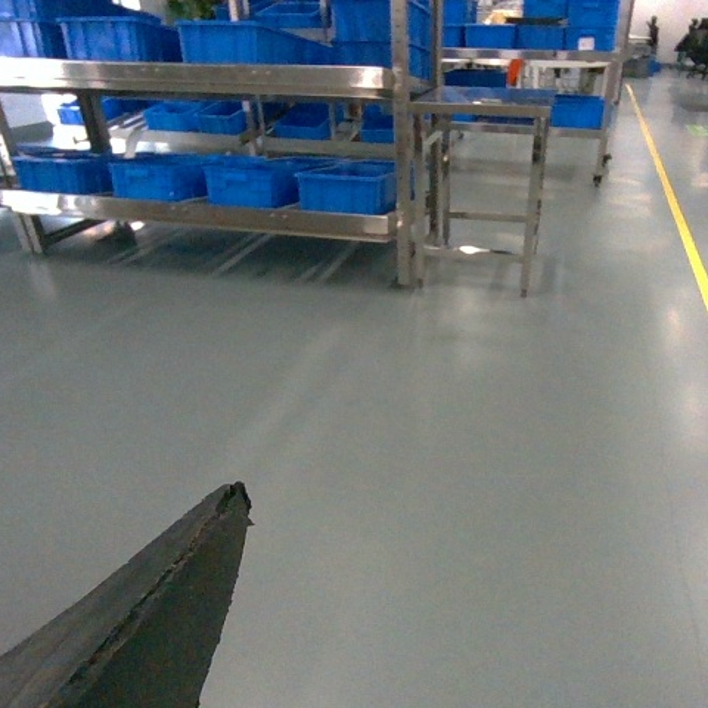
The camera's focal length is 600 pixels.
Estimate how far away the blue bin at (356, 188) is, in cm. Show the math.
Actual span ≈ 39.0 cm
Edges: (300, 188), (396, 188)
Span in the image = 396 - 300 = 96 px
Distance from the camera = focal length × actual span / span in the image = 600 × 39.0 / 96 = 243.8 cm
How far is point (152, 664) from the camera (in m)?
0.072
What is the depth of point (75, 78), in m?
2.311
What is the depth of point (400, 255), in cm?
255.0
